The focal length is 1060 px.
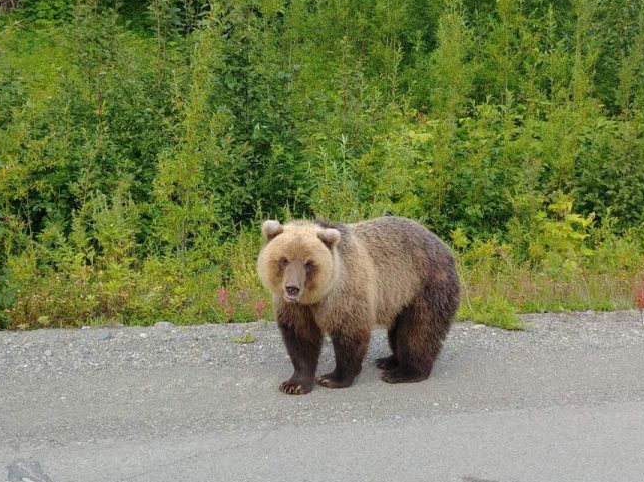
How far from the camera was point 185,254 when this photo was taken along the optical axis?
9249mm

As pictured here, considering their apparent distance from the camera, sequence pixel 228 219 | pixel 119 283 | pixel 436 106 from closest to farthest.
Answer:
pixel 119 283, pixel 228 219, pixel 436 106

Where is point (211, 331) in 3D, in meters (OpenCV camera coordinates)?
(-0.74, 0.61, 7.18)

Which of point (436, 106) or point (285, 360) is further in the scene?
point (436, 106)

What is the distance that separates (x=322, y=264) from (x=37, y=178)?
5879 mm

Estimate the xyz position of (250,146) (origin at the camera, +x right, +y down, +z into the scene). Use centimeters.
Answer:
(-73, -97, 1083)

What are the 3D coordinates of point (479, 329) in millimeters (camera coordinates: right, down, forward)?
(1103, 621, 7403)

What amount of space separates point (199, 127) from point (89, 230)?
1733mm

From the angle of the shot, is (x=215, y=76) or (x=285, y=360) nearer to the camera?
(x=285, y=360)

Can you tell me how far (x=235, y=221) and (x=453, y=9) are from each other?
5.16 metres

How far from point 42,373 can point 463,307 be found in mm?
3076

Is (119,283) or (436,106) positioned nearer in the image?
(119,283)

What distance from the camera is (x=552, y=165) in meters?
11.6

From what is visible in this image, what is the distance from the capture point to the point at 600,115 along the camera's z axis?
13.5m

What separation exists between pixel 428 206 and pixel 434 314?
14.9 ft

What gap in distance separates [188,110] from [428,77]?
5.92 meters

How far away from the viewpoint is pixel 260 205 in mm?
11070

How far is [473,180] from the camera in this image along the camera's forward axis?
36.4 ft

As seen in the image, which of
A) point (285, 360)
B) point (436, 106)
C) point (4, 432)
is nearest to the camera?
point (4, 432)

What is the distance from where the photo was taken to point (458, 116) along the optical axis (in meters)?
13.7

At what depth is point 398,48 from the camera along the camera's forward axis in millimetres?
14224

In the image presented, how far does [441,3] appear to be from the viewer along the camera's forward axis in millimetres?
15936

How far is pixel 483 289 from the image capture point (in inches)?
330
